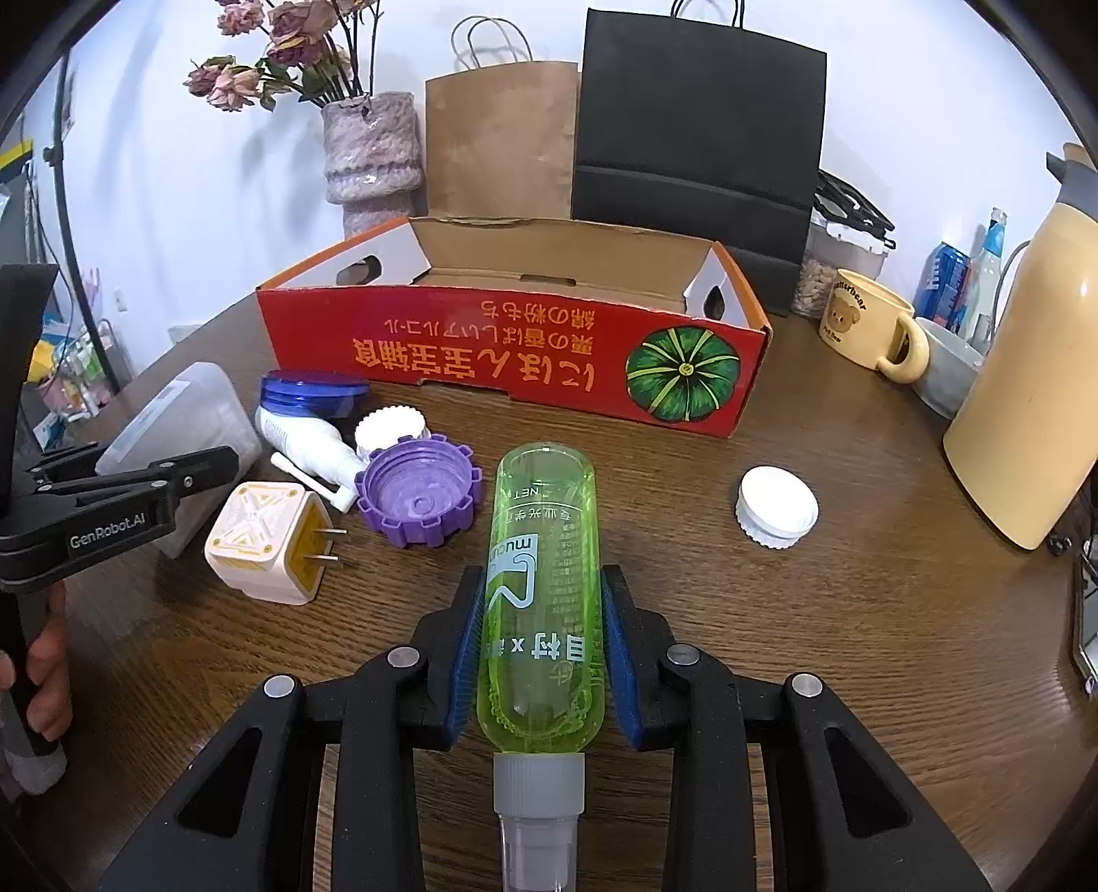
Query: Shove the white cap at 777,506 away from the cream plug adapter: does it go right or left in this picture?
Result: Right
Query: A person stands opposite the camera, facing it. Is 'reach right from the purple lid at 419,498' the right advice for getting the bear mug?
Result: No
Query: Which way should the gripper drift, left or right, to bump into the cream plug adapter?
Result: Left
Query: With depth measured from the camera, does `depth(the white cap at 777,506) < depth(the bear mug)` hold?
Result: Yes
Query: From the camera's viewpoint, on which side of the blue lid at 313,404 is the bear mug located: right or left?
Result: Right
